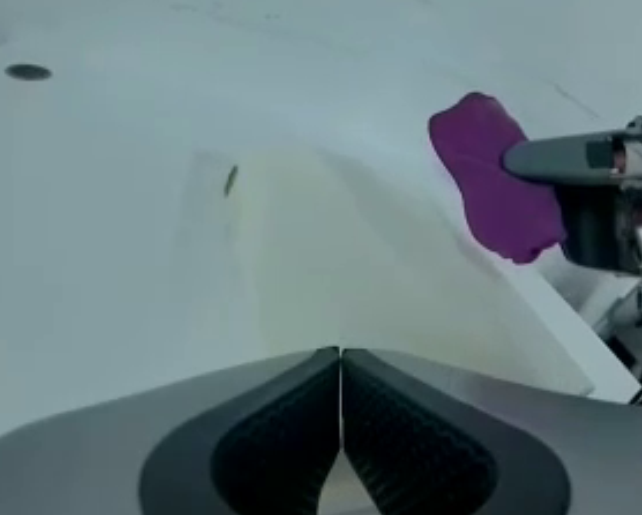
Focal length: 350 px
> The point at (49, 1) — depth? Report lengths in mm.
Approx. 392 mm
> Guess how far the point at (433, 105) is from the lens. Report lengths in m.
Approx. 0.670 m
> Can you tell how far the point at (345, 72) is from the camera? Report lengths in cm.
Approx. 58.8 cm
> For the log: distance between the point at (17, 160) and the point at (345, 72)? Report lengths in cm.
Approx. 53.5 cm
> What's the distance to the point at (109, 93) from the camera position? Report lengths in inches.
Approx. 16.8 in
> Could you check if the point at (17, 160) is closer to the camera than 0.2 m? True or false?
False
